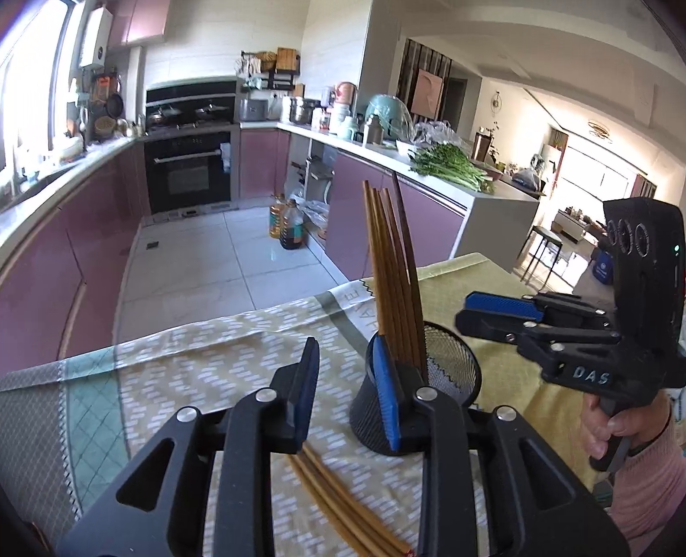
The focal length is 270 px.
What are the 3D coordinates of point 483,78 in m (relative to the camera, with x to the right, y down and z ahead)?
(2.350, -3.360, 3.043)

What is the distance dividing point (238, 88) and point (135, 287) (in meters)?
1.957

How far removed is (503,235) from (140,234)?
2.441 m

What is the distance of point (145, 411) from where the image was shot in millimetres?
181

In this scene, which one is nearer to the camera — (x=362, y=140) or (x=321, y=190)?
(x=362, y=140)

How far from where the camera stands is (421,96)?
114.11 inches

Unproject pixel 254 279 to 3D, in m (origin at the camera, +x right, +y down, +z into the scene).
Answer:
(-0.527, 0.005, 1.521)

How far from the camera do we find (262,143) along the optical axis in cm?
198.3

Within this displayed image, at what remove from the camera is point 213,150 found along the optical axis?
1.807m

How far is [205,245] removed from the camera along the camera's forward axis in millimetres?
1729

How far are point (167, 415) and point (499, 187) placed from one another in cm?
117.5

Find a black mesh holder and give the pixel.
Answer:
(448,377)

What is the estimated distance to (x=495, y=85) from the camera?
317.4cm

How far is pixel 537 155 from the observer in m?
4.501

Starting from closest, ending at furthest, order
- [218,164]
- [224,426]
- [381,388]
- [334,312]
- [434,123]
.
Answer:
[224,426]
[381,388]
[334,312]
[434,123]
[218,164]

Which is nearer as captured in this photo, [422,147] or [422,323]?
[422,323]

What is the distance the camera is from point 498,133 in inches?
149.37

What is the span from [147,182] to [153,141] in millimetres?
349
